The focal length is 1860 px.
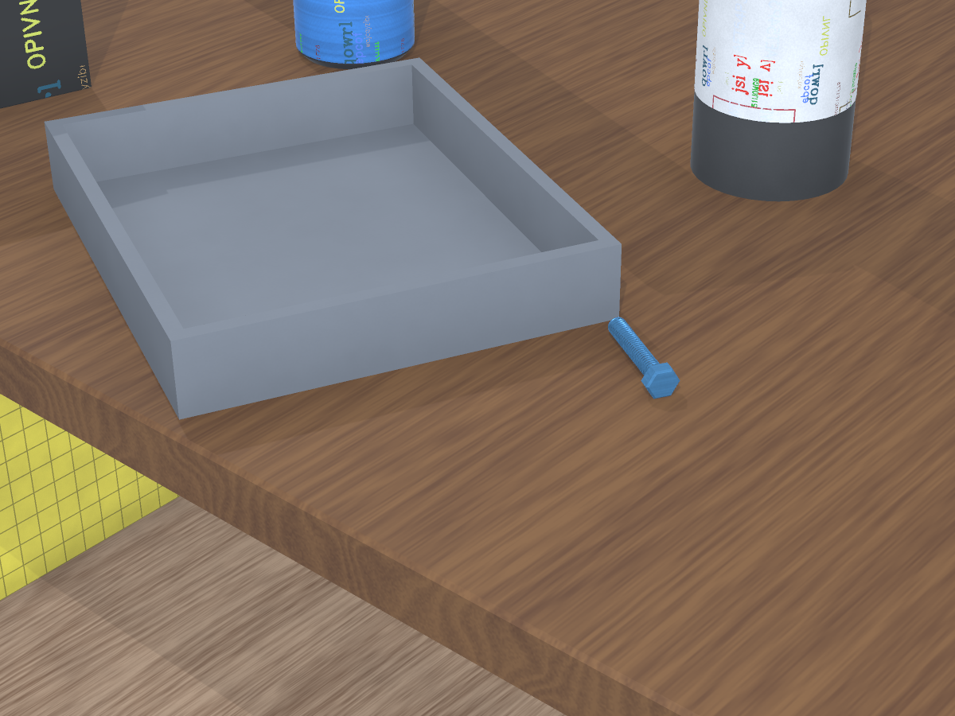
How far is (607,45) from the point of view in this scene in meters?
1.04

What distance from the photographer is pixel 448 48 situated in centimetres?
103.7

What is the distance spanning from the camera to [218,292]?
793 mm

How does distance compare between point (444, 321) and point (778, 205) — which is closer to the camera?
point (444, 321)

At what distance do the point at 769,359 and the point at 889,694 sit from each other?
0.661 feet

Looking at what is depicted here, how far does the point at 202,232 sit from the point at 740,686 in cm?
36.9

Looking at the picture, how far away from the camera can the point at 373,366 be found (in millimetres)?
738

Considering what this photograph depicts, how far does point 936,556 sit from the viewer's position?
2.084ft

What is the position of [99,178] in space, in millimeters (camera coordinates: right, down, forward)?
(-180, -86, 887)

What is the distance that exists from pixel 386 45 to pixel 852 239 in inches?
11.83

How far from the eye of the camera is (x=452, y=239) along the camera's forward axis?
0.83 m

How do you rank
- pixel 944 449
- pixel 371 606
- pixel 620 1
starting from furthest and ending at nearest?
1. pixel 371 606
2. pixel 620 1
3. pixel 944 449

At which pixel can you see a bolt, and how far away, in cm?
(651,369), 71.9 cm

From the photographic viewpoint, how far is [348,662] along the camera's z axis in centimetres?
166.2

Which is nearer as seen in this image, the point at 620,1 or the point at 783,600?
the point at 783,600

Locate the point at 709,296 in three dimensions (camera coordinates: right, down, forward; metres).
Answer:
(0.099, -0.026, 0.792)

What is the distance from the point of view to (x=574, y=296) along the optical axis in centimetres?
76.2

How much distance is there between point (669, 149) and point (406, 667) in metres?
0.84
